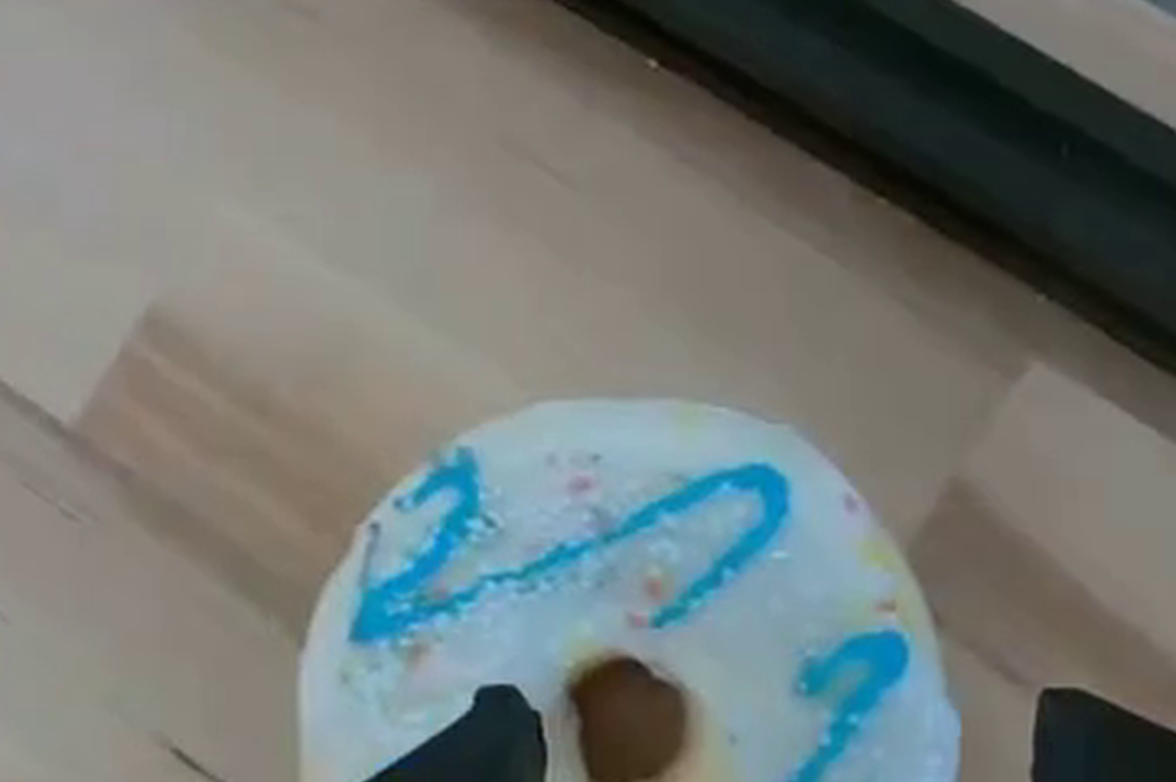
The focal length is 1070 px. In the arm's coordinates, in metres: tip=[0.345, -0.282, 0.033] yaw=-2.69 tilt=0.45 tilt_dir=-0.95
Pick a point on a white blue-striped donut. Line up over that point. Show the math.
White blue-striped donut: pixel (630, 728)
Going straight down, the gripper lands at: (792, 725)
Error right in the picture ≈ -0.019 m
Error up in the picture ≈ -0.001 m
Picture right, in the arm's axes = (cos(yaw), sin(yaw)) = (cos(-2.69), sin(-2.69)) = (-0.900, -0.436)
Picture up, in the arm's axes = (-sin(yaw), cos(yaw)) = (0.436, -0.900)
Move = error right × picture right + error up × picture up = -0.019 × (-0.900, -0.436) + (-0.001) × (0.436, -0.900) = (0.017, 0.009) m
New position = tip + move = (0.345, -0.282) + (0.017, 0.009) = (0.362, -0.273) m
Length of the move = √(0.017² + 0.009²) = 0.019 m
Lined up already (within 0.02 m)? 0.019 < 0.02, so yes
